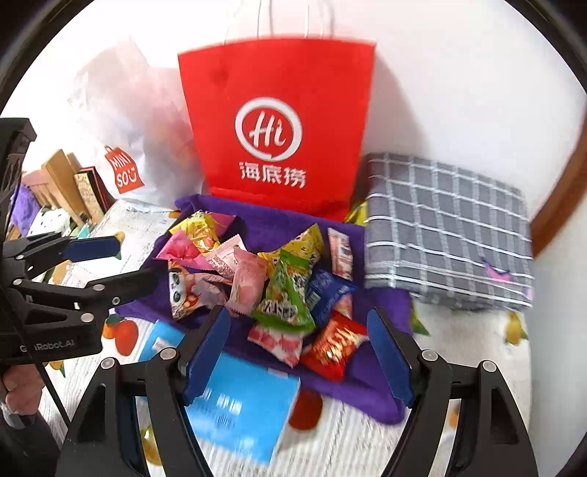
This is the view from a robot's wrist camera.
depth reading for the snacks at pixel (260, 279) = 25.4 centimetres.
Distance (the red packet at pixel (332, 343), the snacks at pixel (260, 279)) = 10.7 centimetres.
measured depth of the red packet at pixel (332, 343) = 21.8 centimetres.
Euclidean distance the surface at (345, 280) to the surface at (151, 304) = 24.4 centimetres.
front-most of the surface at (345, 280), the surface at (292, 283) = The surface at (292, 283).
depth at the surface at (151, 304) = 24.0 centimetres.
